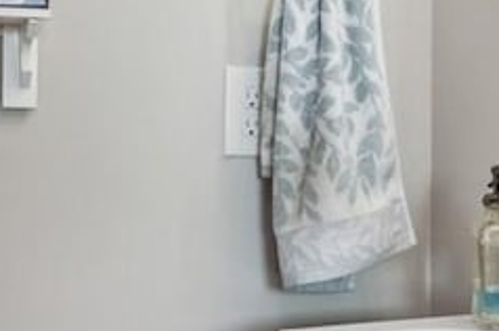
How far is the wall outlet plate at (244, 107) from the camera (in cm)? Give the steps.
Edge pixels: (243, 65), (239, 160)
Real size ≈ 14.2 cm
Size in the image = √((243 - 239)² + (160 - 65)²) = 95 px
Focal length ≈ 1000 px
Depth = focal length · real size / size in the image = 1000 · 14.2 / 95 = 149.5 cm
